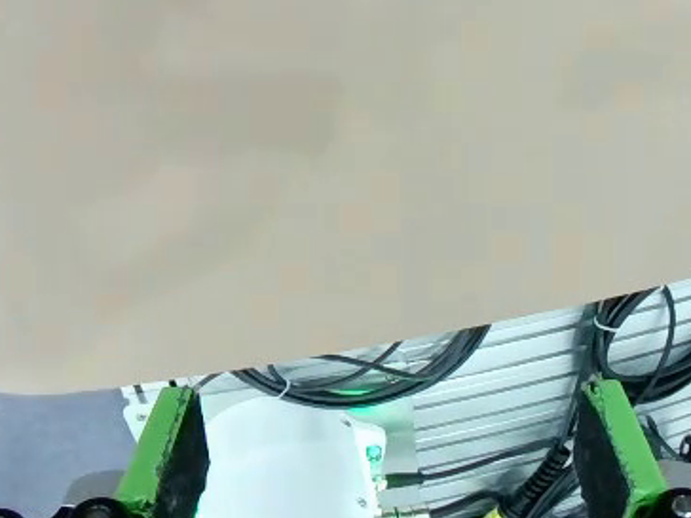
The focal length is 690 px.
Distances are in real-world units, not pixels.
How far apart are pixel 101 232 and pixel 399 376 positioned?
0.320 meters

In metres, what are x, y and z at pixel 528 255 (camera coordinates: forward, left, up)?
(0.348, -0.095, 0.001)

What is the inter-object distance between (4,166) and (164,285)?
0.096 meters

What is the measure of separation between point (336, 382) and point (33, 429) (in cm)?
135.1

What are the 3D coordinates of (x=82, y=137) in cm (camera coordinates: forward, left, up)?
(27.8, 11.4, 5.1)

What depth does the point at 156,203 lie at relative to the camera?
0.990ft

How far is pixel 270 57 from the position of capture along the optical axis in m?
0.272

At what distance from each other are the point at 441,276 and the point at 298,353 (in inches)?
3.37

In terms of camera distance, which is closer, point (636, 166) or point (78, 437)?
point (636, 166)

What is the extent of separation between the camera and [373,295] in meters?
0.347

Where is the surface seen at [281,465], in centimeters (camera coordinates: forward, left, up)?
(51.5, 5.0, -16.0)

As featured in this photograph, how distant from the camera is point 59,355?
34.2 centimetres

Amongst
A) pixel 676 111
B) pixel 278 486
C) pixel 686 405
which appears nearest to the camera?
pixel 676 111

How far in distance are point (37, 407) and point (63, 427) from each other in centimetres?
9.3

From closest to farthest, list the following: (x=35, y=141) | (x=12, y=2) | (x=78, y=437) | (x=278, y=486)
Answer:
(x=12, y=2) < (x=35, y=141) < (x=278, y=486) < (x=78, y=437)

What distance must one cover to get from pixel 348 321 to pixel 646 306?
1.164ft

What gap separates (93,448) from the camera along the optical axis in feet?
5.465

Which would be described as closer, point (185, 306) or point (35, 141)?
point (35, 141)

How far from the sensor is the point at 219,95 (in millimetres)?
278

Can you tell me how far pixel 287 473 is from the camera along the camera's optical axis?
510 millimetres

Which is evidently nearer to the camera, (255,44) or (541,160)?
(255,44)

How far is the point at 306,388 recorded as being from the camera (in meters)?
0.546

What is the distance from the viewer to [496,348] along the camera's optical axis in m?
0.578
